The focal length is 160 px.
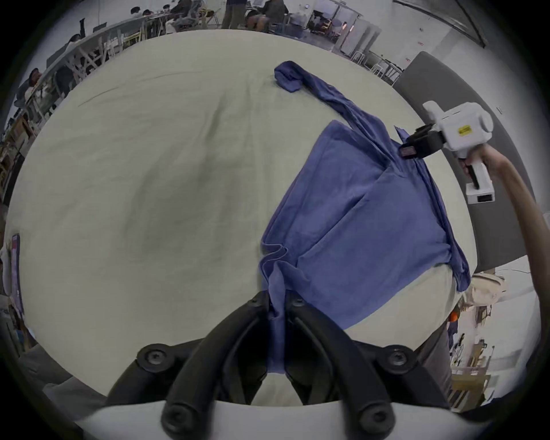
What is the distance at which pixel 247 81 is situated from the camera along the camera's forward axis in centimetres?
24.9

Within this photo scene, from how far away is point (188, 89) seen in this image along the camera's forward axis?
21.2 cm

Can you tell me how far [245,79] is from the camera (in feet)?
0.81

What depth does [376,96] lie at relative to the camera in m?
0.43

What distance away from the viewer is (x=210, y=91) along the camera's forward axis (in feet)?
0.74
